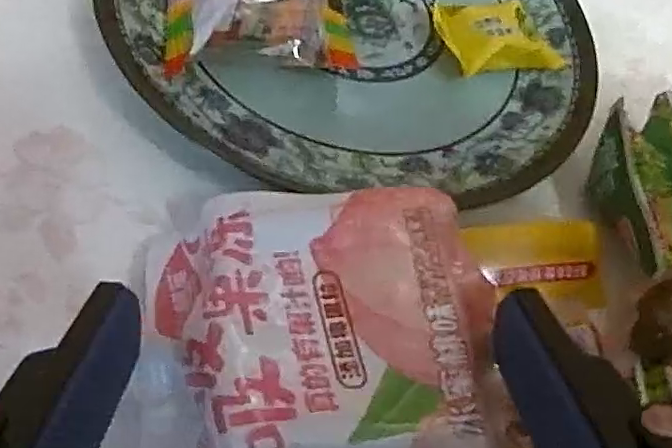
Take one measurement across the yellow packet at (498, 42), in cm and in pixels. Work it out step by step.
True size ≈ 2.4 cm
Edges: (496, 2), (501, 71)
Apparent size = sqrt((501 - 496)^2 + (71 - 2)^2) = 69 px
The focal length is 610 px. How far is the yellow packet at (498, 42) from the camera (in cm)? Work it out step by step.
Depth = focal length * true size / apparent size = 610 * 2.4 / 69 = 21.2 cm
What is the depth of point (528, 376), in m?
0.092
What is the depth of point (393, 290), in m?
0.119
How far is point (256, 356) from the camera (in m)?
0.108
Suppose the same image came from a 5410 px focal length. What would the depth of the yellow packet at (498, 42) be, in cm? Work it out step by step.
Depth = focal length * true size / apparent size = 5410 * 2.4 / 69 = 188.2 cm
